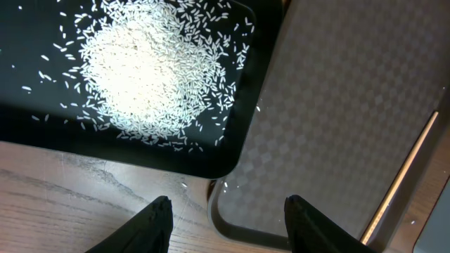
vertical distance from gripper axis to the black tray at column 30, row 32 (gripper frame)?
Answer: It's 6.0 centimeters up.
